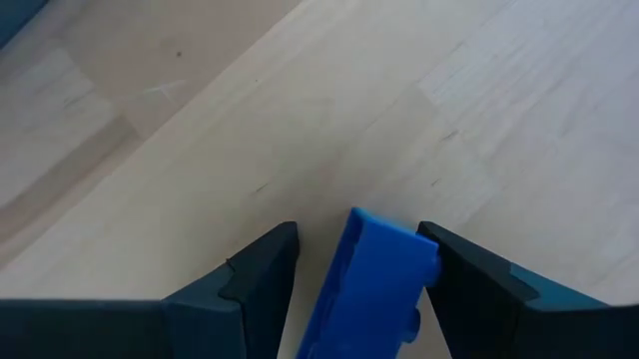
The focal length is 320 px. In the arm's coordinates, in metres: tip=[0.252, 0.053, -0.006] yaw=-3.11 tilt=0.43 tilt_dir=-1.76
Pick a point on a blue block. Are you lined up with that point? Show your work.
Blue block: pixel (374, 279)
Spot straight below the gripper: (352, 237)
Offset right in the image ≈ 0.000 m
Offset up in the image ≈ -0.007 m
Image right, in the arm's axes = (cos(yaw), sin(yaw)) = (cos(-3.11), sin(-3.11)) = (-1.000, -0.032)
Image up, in the arm's axes = (-sin(yaw), cos(yaw)) = (0.032, -1.000)
Move = offset right · image right + offset up · image up = 0.000 · (-1.000, -0.032) + (-0.007) · (0.032, -1.000) = (0.000, 0.007) m
Goal = tip + move = (0.252, 0.053) + (0.000, 0.007) = (0.252, 0.060) m
Length of the move = √(0.000² + 0.007²) = 0.007 m
Lined up (within 0.02 m)? 0.007 < 0.02, so yes
